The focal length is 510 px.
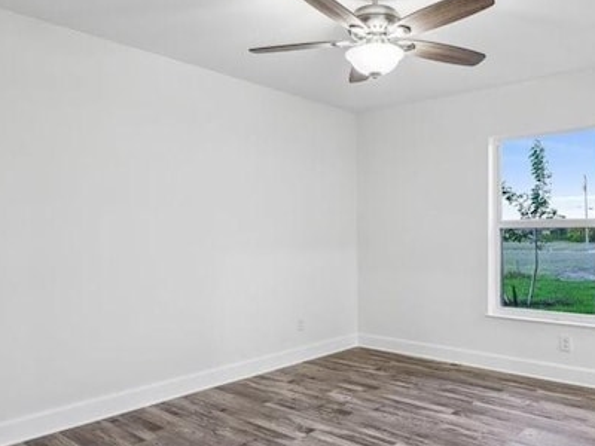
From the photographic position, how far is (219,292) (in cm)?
411

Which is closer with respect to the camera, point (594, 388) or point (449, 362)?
point (594, 388)

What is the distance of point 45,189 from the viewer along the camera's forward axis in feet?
10.6

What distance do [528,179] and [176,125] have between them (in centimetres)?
292

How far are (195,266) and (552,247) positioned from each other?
2.91 metres

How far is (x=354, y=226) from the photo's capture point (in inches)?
210

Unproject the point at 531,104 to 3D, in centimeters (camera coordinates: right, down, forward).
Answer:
(194, -98, 403)

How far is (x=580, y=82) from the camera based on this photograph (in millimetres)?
3761

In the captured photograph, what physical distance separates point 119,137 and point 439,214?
278cm

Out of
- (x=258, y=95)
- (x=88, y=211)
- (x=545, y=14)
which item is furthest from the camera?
(x=258, y=95)

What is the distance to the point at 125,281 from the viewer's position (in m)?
3.58

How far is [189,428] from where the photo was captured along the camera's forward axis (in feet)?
10.4

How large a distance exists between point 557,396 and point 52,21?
4.15 m

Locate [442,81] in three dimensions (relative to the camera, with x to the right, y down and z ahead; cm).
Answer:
(120, -116, 410)

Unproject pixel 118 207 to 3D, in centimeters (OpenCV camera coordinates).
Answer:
(-118, -10, 356)

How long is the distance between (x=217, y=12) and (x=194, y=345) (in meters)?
2.35

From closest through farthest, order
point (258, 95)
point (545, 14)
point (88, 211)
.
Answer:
point (545, 14) < point (88, 211) < point (258, 95)

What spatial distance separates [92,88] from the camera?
3467 mm

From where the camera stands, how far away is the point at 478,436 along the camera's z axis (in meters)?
2.85

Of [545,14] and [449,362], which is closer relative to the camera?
[545,14]

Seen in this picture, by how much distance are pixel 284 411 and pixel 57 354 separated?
4.78ft

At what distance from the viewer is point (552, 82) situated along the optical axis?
3.91 meters

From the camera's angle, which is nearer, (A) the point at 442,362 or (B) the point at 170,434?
(B) the point at 170,434
